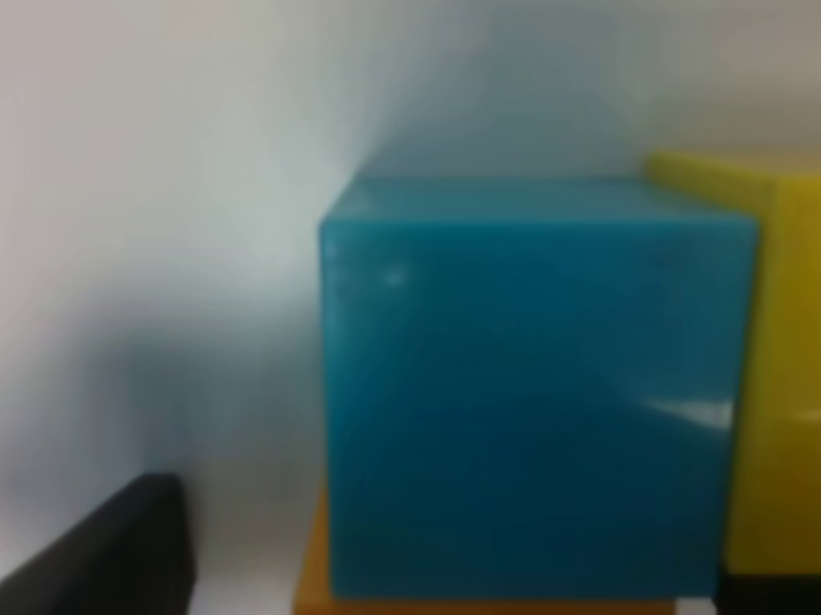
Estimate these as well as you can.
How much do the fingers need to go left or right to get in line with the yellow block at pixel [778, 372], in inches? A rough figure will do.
right: 1 inch
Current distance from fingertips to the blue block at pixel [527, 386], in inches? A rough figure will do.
2 inches
